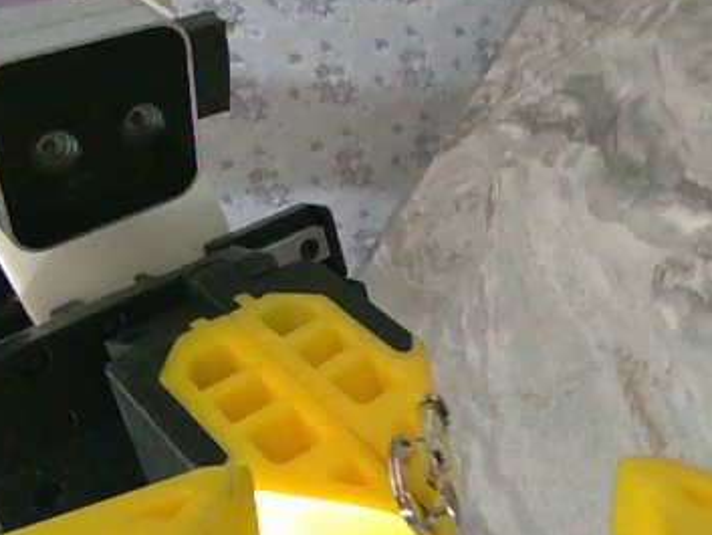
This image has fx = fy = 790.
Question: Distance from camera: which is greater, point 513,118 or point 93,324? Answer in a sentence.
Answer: That's point 513,118.

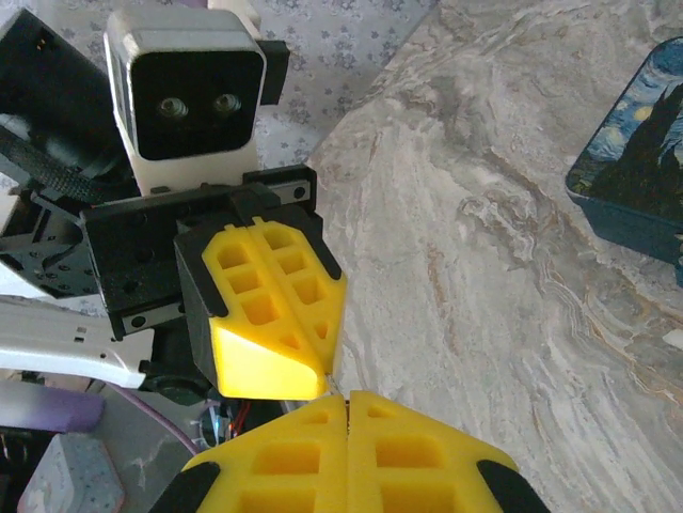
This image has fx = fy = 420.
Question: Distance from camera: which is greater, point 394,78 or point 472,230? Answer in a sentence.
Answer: That's point 394,78.

